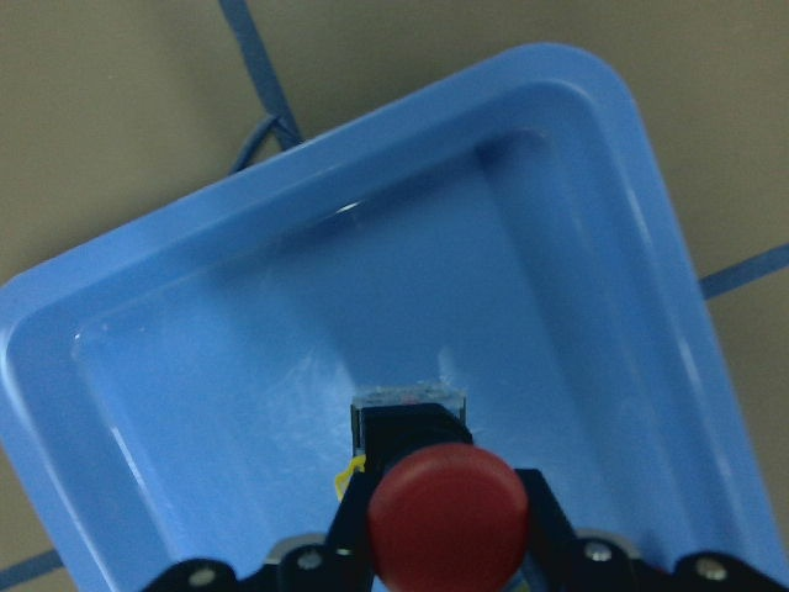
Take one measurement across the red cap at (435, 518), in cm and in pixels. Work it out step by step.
Physical size ≈ 3.4 cm
Opposite edges: (367, 518), (525, 518)
Size in the image = 525 - 367 = 158 px
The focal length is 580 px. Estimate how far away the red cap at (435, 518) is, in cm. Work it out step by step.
Depth = focal length × physical size / size in the image = 580 × 3.4 / 158 = 12.5 cm
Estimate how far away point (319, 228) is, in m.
0.229
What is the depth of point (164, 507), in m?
0.252
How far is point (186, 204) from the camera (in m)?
0.201
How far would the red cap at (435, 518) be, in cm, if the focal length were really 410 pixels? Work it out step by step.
Depth = focal length × physical size / size in the image = 410 × 3.4 / 158 = 8.8 cm
